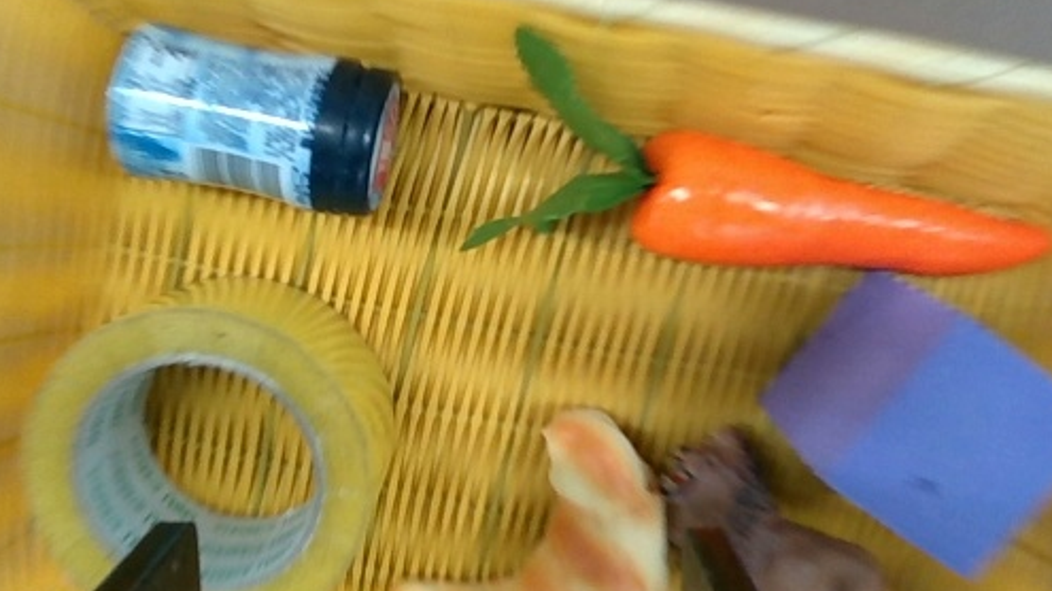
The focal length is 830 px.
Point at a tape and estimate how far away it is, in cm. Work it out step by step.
Pixel: (98, 483)
Edges: (46, 382), (372, 507)
Apparent size = sqrt((372 - 46)**2 + (507 - 382)**2) = 349 px
Actual size ~ 10.9 cm
Depth = focal length * actual size / apparent size = 830 * 10.9 / 349 = 25.9 cm
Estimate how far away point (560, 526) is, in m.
0.28
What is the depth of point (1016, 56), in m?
0.28
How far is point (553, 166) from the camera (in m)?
0.29
